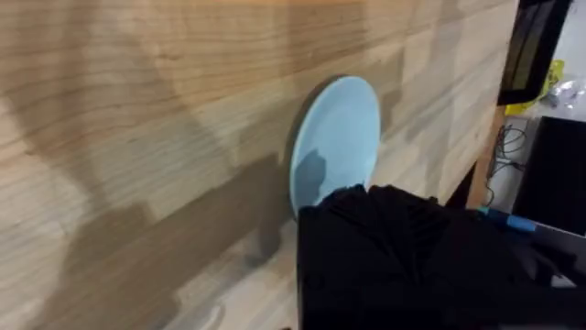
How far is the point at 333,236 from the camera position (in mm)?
146

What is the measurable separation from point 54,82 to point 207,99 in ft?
0.189

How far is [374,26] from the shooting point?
24.3 cm

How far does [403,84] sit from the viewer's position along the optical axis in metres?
0.313

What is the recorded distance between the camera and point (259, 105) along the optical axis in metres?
0.173

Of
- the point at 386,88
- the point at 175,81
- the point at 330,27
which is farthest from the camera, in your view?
the point at 386,88

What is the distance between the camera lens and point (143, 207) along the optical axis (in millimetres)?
136

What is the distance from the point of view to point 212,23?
0.140 meters

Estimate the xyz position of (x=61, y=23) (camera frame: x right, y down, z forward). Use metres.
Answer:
(-0.069, -0.044, 0.100)

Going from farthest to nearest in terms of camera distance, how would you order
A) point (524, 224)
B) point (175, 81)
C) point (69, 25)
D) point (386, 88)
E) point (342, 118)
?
point (524, 224) → point (386, 88) → point (342, 118) → point (175, 81) → point (69, 25)

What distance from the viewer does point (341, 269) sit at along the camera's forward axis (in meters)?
0.130

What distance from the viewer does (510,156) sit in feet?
6.846

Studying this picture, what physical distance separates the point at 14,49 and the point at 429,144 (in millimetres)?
422

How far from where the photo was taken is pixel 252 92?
16.6cm

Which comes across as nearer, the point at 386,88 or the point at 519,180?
the point at 386,88

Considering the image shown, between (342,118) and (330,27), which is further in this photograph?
(342,118)

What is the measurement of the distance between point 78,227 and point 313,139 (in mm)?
136

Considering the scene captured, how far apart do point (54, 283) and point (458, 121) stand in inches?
21.12

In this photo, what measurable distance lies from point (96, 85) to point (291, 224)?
0.481ft

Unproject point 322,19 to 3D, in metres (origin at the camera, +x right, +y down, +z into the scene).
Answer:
(0.019, -0.087, 0.195)

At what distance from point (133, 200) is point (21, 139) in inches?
1.69

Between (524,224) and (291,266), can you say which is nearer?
(291,266)

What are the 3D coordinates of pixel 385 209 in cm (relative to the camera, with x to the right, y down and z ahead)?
(4.8, 2.1, 16.9)
